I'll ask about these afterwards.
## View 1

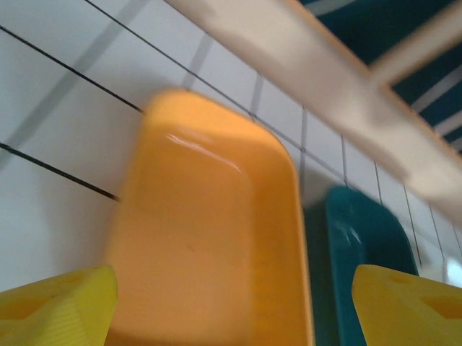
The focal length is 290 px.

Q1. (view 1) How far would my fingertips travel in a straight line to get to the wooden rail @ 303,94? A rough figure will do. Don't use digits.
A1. forty-four centimetres

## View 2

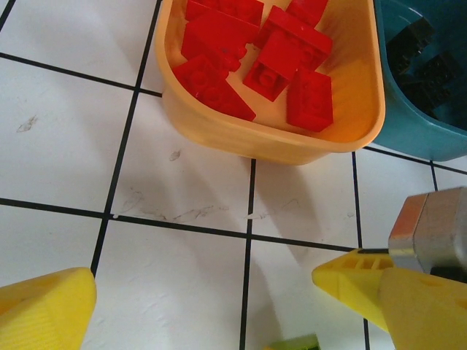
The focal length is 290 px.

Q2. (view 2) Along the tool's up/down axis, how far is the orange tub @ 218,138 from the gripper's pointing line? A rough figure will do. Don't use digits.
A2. one centimetre up

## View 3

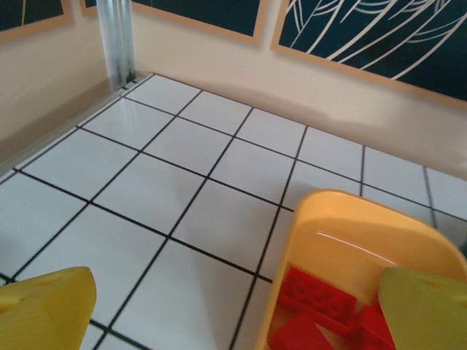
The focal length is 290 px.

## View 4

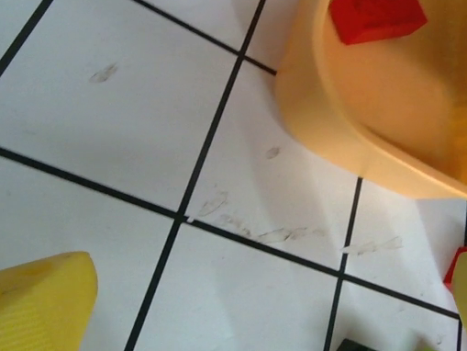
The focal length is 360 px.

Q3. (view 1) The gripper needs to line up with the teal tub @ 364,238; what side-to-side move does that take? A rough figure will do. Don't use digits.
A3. nineteen centimetres right

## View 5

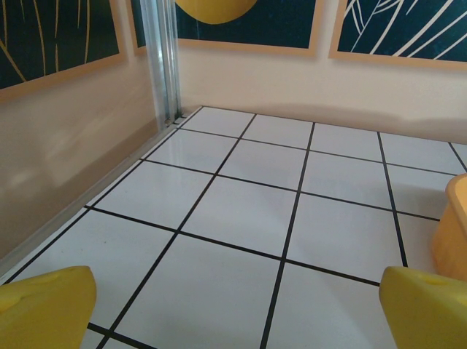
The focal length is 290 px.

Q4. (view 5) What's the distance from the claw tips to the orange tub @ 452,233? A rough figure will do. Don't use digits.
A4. twenty centimetres

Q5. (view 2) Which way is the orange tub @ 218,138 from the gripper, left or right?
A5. left

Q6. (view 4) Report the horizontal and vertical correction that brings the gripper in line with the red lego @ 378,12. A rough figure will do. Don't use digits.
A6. seven centimetres right; four centimetres up

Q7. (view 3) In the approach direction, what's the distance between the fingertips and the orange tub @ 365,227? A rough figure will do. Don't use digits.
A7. nineteen centimetres

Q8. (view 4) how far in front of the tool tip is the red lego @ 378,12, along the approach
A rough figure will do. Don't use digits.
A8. nineteen centimetres

